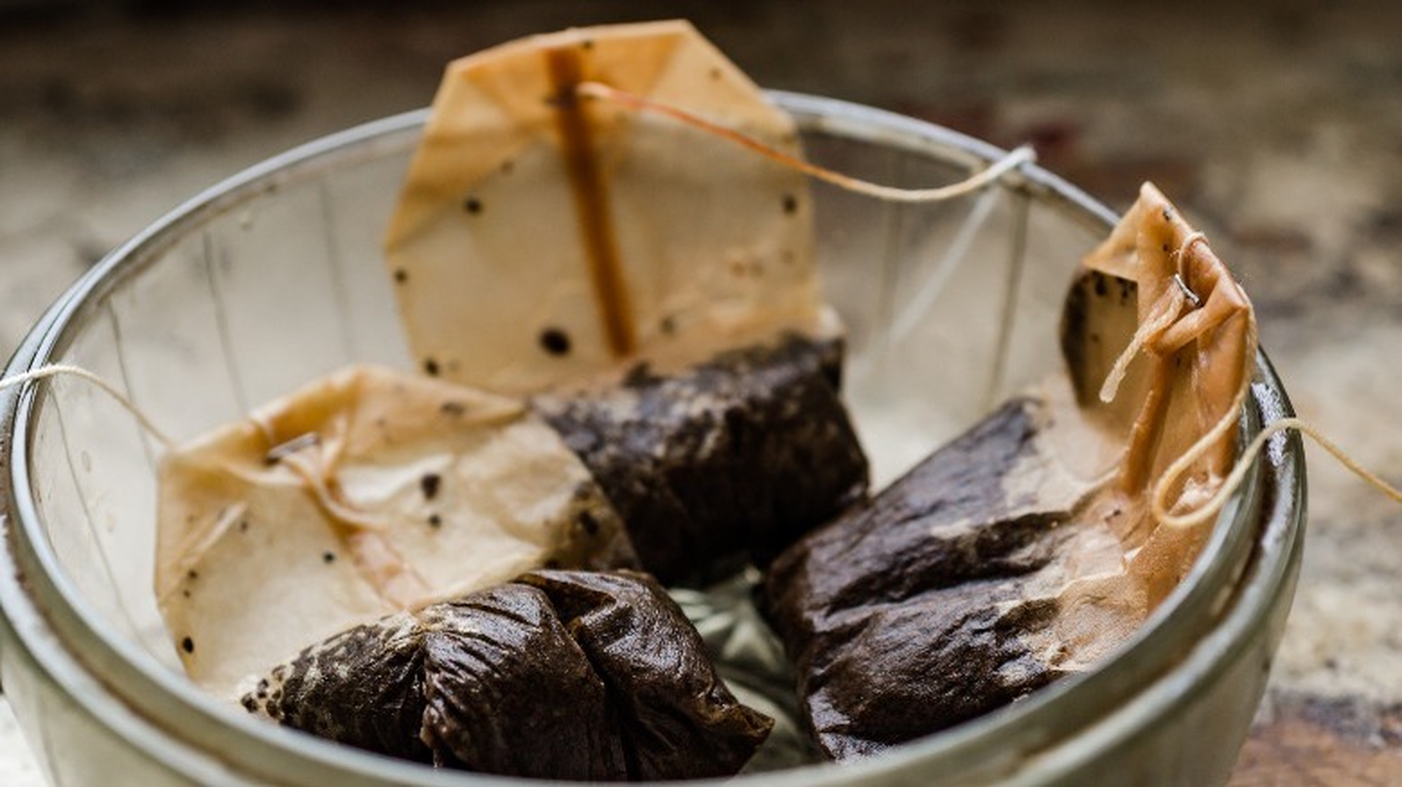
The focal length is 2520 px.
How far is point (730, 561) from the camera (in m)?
0.270
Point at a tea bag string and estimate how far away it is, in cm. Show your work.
Position in the image: (809, 166)
Edge pixels: (576, 90), (1036, 159)
Apparent size = √((1036 − 576)² + (159 − 90)²) = 465 px
Actual size ≈ 4.9 cm
Depth = focal length × actual size ÷ apparent size = 2520 × 4.9 ÷ 465 = 26.6 cm
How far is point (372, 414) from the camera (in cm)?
26.3
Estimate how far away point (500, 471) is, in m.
0.261
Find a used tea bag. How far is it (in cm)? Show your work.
Position in the image: (1029, 509)
Edge pixels: (818, 741), (1239, 288)
Apparent size = √((1239 − 818)² + (741 − 288)²) = 618 px
Actual size ≈ 5.7 cm
Depth = focal length × actual size ÷ apparent size = 2520 × 5.7 ÷ 618 = 23.2 cm
